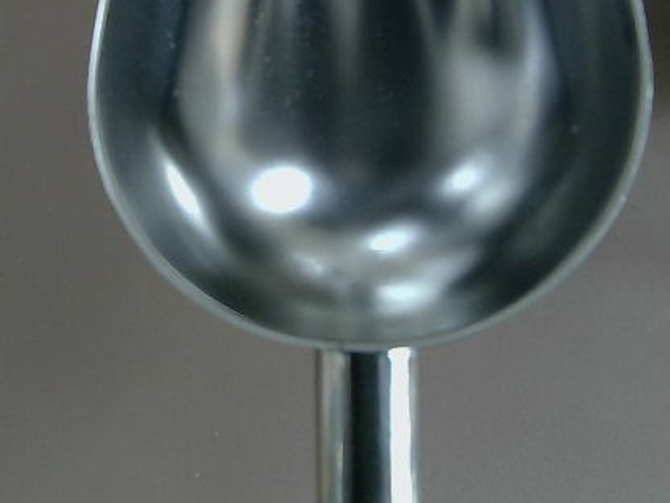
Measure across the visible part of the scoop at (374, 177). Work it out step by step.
Real size ≈ 8.9 cm
Edges: (102, 177), (630, 177)
Apparent size = 630 - 102 = 528 px
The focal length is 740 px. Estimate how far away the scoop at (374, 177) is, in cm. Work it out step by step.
Depth = focal length × real size / apparent size = 740 × 8.9 / 528 = 12.5 cm
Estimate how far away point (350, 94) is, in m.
0.131
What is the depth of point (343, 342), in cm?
11.2
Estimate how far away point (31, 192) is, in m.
0.359
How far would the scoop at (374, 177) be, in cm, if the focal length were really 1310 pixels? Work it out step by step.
Depth = focal length × real size / apparent size = 1310 × 8.9 / 528 = 22.1 cm
